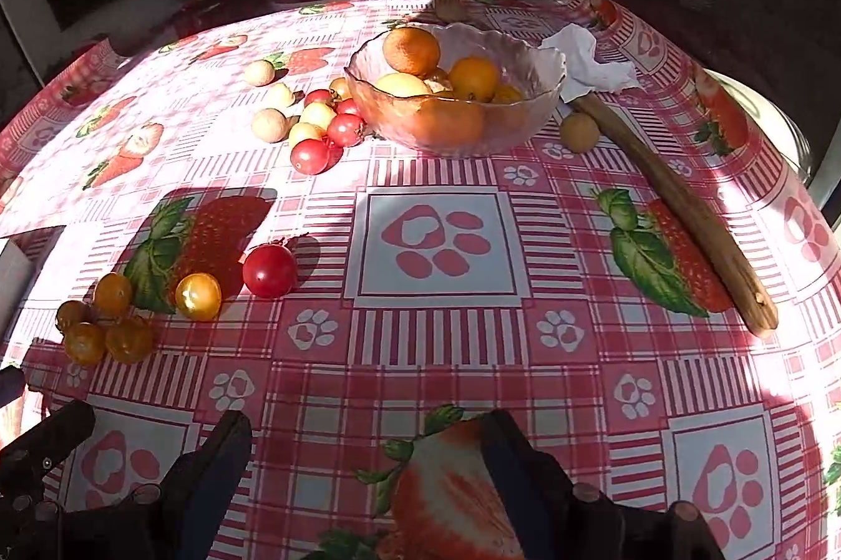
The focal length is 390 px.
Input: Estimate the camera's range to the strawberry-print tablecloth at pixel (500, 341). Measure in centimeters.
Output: around 13.7 cm
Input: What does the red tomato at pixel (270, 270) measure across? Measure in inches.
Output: around 0.9 in
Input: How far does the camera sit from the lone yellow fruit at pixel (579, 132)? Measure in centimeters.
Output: around 17.7 cm
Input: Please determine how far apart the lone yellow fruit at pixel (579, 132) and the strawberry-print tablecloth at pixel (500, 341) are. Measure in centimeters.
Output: around 14.3 cm
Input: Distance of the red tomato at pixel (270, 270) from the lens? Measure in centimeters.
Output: around 14.7 cm
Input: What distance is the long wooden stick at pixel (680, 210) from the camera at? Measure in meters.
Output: around 0.151 m
